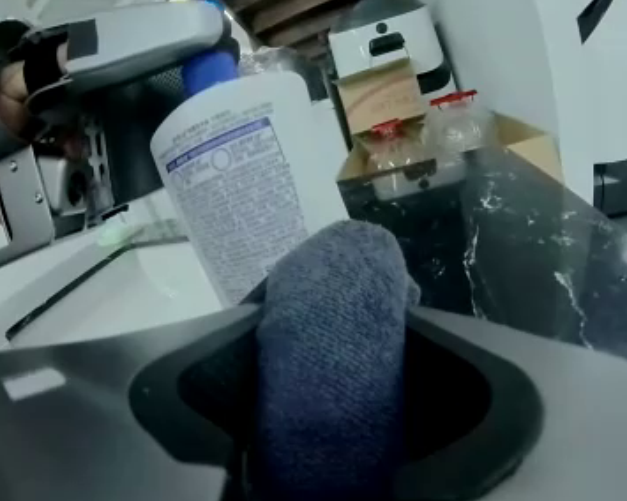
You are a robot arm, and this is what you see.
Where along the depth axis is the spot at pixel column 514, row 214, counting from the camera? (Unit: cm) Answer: 18
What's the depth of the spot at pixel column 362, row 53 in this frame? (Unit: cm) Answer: 94
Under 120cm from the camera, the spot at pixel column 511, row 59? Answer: yes
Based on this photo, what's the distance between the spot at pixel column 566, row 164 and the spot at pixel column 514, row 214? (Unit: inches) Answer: 20
